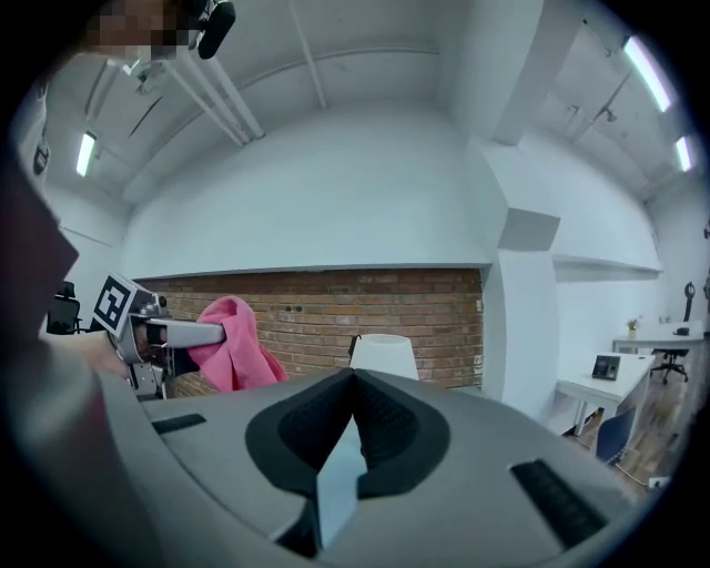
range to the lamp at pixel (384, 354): 373 mm.
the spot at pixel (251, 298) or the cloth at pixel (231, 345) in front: The cloth at pixel (231, 345).
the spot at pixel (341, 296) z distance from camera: 928 mm.
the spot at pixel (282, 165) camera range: 1031 mm.
